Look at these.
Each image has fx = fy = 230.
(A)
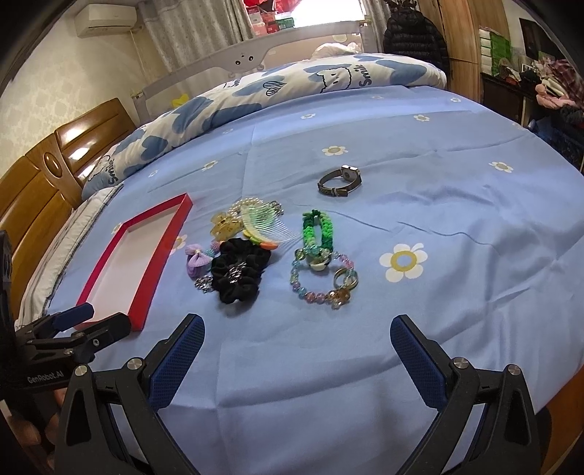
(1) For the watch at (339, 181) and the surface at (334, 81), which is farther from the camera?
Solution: surface at (334, 81)
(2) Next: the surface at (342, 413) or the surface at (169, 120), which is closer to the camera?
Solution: surface at (342, 413)
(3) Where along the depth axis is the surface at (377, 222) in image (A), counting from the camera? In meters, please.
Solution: 0.244
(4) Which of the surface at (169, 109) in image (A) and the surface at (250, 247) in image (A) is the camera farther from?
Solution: surface at (169, 109) in image (A)
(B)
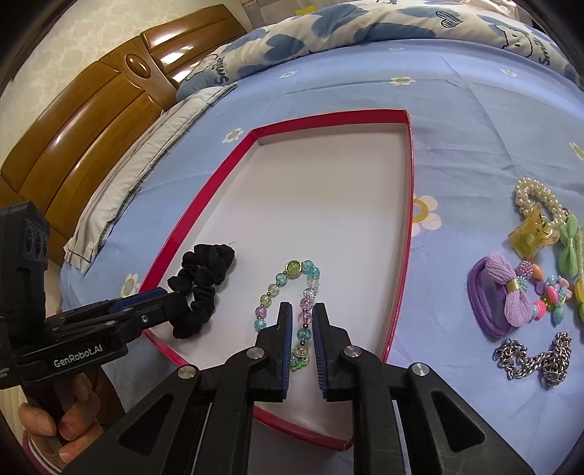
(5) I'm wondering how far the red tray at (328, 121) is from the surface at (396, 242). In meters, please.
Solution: 0.180
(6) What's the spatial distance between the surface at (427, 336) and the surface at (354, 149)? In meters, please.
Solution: 0.190
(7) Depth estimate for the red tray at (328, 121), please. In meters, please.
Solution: 0.238
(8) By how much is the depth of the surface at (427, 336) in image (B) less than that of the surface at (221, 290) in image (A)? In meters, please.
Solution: 0.099
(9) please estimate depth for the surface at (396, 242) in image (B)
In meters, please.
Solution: 0.143
